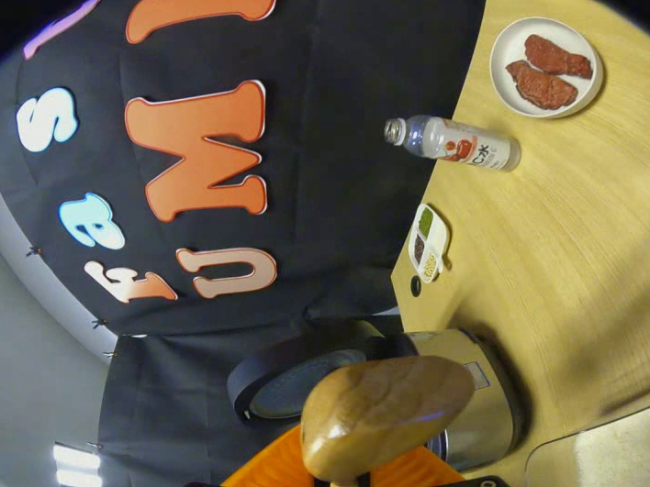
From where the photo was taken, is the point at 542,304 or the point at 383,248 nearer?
the point at 542,304

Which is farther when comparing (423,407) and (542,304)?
(542,304)

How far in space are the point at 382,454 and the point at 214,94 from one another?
0.636m

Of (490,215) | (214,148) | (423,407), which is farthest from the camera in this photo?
(214,148)

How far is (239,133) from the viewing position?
1.846ft

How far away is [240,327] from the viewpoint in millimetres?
1128

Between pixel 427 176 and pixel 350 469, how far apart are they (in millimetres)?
722

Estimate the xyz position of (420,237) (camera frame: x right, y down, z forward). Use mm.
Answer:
(235, -22, 704)

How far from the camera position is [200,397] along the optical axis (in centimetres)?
98.5

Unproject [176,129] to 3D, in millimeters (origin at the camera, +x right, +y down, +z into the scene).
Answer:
(-308, -281, 526)

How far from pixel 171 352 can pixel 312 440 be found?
1332mm

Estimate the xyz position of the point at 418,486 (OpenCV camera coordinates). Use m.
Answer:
(0.030, 0.087, 0.060)

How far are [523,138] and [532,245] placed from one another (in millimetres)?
176

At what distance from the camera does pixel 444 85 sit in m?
0.499

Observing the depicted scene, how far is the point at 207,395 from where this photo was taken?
994 mm

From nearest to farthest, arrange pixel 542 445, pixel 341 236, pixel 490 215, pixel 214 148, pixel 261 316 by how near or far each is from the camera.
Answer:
1. pixel 542 445
2. pixel 490 215
3. pixel 214 148
4. pixel 341 236
5. pixel 261 316

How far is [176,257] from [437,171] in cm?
73.5

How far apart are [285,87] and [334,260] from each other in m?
0.565

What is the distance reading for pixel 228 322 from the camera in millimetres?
1071

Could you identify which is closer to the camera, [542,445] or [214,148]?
[542,445]

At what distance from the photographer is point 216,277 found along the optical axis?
34.18 inches

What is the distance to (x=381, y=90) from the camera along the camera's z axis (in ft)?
1.691

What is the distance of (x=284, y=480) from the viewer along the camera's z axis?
68 mm
